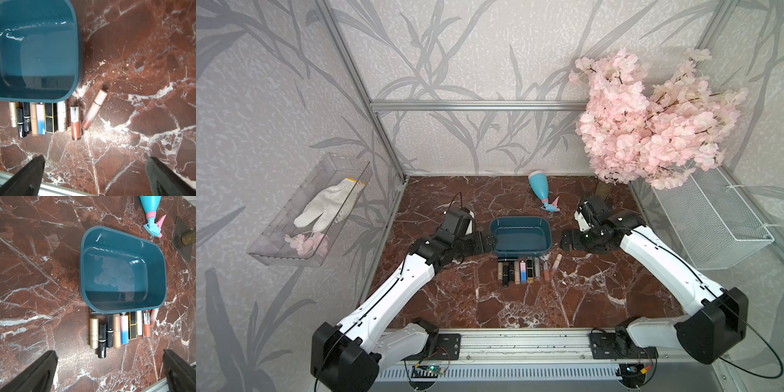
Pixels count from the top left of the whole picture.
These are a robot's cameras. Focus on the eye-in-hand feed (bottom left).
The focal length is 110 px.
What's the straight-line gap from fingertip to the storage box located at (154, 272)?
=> Approximately 31.4 centimeters
